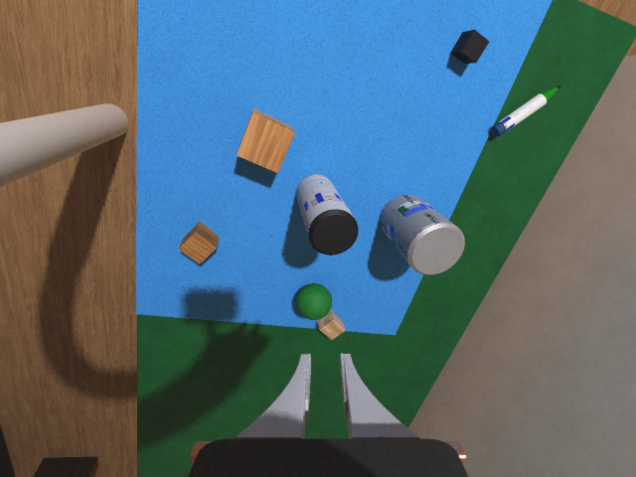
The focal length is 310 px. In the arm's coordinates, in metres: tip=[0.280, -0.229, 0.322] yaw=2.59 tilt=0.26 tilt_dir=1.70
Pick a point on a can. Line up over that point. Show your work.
Can: at (326, 216)
Going straight down, the gripper lands at: (284, 177)
Offset right in the picture ≈ 0.032 m
Offset up in the picture ≈ -0.003 m
Picture right, in the arm's axes = (cos(yaw), sin(yaw)) = (cos(2.59), sin(2.59)) = (-0.852, 0.524)
Picture up, in the arm's axes = (-sin(yaw), cos(yaw)) = (-0.524, -0.852)
Move = offset right × picture right + offset up × picture up = 0.032 × (-0.852, 0.524) + (-0.003) × (-0.524, -0.852) = (-0.026, 0.019) m
New position = tip + move = (0.280, -0.229) + (-0.026, 0.019) = (0.254, -0.210) m
Distance to move = √((-0.026)² + 0.019²) = 0.032 m
Lined up to begin with (within 0.02 m)? 0.032 ≥ 0.02, so no
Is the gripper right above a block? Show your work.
Block: at (199, 242)
Going straight down, the gripper lands at: (284, 177)
Offset right in the picture ≈ -0.119 m
Offset up in the picture ≈ -0.070 m
Picture right, in the arm's axes = (cos(yaw), sin(yaw)) = (cos(2.59), sin(2.59)) = (-0.852, 0.524)
Picture up, in the arm's axes = (-sin(yaw), cos(yaw)) = (-0.524, -0.852)
Move = offset right × picture right + offset up × picture up = -0.119 × (-0.852, 0.524) + (-0.070) × (-0.524, -0.852) = (0.138, -0.003) m
New position = tip + move = (0.280, -0.229) + (0.138, -0.003) = (0.418, -0.232) m
Distance to move = √(0.138² + (-0.003)²) = 0.138 m
Lined up (within 0.02 m)? 0.138 ≥ 0.02, so no
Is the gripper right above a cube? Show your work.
Cube: at (265, 141)
Going straight down, the gripper lands at: (284, 177)
Offset right in the picture ≈ -0.021 m
Offset up in the picture ≈ 0.057 m
Picture right, in the arm's axes = (cos(yaw), sin(yaw)) = (cos(2.59), sin(2.59)) = (-0.852, 0.524)
Picture up, in the arm's axes = (-sin(yaw), cos(yaw)) = (-0.524, -0.852)
Move = offset right × picture right + offset up × picture up = -0.021 × (-0.852, 0.524) + 0.057 × (-0.524, -0.852) = (-0.012, -0.060) m
New position = tip + move = (0.280, -0.229) + (-0.012, -0.060) = (0.268, -0.289) m
Distance to move = √((-0.012)² + (-0.060)²) = 0.061 m
Lined up (within 0.02 m)? 0.061 ≥ 0.02, so no
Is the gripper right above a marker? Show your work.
Marker: at (523, 111)
Going straight down, the gripper lands at: (284, 177)
Offset right in the picture ≈ 0.320 m
Offset up in the picture ≈ 0.073 m
Picture right, in the arm's axes = (cos(yaw), sin(yaw)) = (cos(2.59), sin(2.59)) = (-0.852, 0.524)
Picture up, in the arm's axes = (-sin(yaw), cos(yaw)) = (-0.524, -0.852)
Move = offset right × picture right + offset up × picture up = 0.320 × (-0.852, 0.524) + 0.073 × (-0.524, -0.852) = (-0.311, 0.105) m
New position = tip + move = (0.280, -0.229) + (-0.311, 0.105) = (-0.031, -0.124) m
Distance to move = √((-0.311)² + 0.105²) = 0.328 m
Lined up (within 0.02 m)? 0.328 ≥ 0.02, so no
